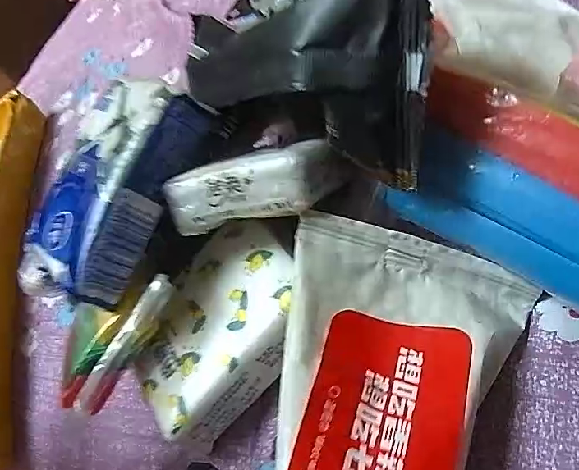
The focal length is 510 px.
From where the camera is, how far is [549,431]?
119mm

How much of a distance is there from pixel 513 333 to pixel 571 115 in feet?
0.22

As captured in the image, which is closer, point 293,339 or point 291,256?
point 293,339

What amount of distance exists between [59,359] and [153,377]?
0.11 meters

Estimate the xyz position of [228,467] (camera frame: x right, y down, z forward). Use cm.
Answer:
(-2.4, 8.0, 16.5)

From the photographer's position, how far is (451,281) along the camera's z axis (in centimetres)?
14.1

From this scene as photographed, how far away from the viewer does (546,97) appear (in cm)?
14.7

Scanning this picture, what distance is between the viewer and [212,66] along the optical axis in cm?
16.6

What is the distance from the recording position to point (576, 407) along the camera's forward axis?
0.12 metres

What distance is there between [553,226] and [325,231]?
0.212 feet

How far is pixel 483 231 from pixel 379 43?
2.32 inches

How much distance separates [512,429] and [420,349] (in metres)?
0.04

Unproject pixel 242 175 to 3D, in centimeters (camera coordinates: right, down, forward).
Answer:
(-1.4, -1.7, 14.5)

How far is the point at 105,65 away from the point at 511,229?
0.38m

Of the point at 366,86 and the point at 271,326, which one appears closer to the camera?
the point at 366,86

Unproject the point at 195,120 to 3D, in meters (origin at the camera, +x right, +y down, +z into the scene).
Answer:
(-0.031, -0.037, 0.158)

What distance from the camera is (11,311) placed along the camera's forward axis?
0.952 ft

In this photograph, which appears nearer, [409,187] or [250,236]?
[409,187]

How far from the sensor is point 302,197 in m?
0.14

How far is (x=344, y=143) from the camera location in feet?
0.44

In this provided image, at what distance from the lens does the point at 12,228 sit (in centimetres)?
32.2
